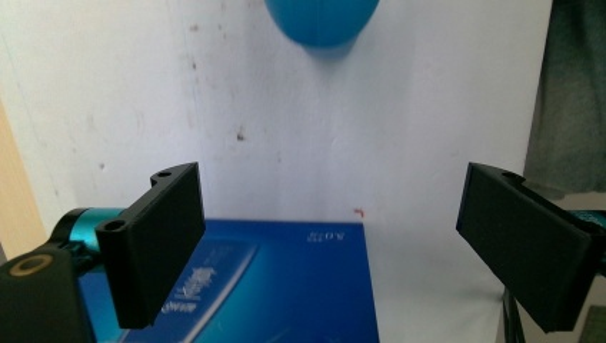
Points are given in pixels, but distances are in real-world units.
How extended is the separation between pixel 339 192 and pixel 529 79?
184 mm

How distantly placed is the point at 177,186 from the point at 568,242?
0.312 feet

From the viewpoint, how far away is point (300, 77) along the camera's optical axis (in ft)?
0.889

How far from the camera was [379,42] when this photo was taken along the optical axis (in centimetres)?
25.5

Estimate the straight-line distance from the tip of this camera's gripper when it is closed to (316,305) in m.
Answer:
0.114

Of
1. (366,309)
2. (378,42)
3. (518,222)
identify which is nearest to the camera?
(518,222)

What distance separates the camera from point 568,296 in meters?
0.066

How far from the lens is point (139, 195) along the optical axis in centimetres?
32.4

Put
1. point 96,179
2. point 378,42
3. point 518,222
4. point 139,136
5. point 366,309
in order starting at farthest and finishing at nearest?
point 96,179 > point 139,136 > point 378,42 > point 366,309 > point 518,222

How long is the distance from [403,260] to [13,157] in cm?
42.5

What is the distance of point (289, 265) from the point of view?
239mm

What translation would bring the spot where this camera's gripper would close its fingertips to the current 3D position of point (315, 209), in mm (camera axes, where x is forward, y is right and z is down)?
(193, 2, 30)

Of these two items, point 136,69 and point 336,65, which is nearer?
point 336,65

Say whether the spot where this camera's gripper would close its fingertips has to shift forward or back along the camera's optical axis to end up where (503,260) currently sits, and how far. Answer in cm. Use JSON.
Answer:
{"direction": "back", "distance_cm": 2.9}

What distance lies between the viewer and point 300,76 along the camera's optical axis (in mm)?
271

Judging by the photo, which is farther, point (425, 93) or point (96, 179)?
point (96, 179)

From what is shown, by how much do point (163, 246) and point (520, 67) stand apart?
29.1 centimetres

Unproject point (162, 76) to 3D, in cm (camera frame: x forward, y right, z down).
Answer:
(28.4, -13.0, -8.8)

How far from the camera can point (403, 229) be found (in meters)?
0.302

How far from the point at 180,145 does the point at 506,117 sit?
0.296 meters

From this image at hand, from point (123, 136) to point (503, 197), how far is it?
32.5 centimetres

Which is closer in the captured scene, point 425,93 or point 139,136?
point 425,93

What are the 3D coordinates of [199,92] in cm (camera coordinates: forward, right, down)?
(28.5, -9.5, -7.3)

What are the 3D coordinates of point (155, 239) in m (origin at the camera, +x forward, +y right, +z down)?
(0.076, -0.037, 0.017)

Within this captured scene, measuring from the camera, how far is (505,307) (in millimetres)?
315

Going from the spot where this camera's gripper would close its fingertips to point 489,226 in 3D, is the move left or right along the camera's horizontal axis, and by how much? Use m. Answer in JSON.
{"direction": "right", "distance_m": 0.045}

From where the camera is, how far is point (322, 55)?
263 mm
